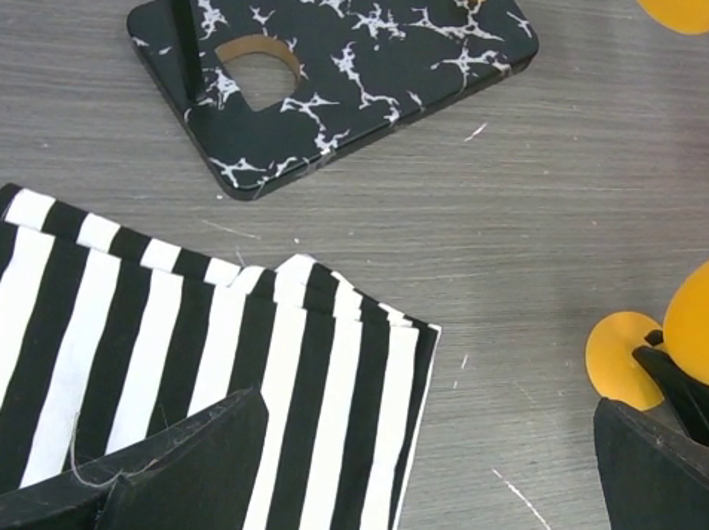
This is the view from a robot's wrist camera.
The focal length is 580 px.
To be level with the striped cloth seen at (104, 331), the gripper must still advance 13.2cm.
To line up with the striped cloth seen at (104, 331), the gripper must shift left.
